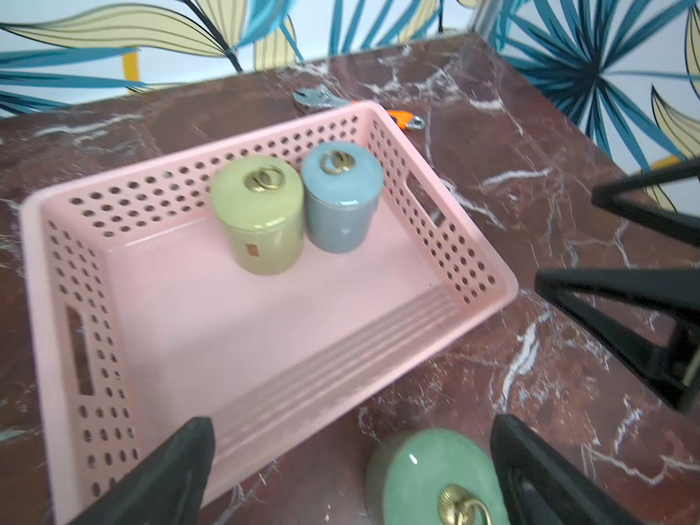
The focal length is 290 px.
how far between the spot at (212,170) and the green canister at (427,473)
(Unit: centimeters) 30.4 cm
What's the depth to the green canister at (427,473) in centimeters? 18.1 cm
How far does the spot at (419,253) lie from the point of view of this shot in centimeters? 35.5 cm
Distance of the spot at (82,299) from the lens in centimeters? 23.8 cm
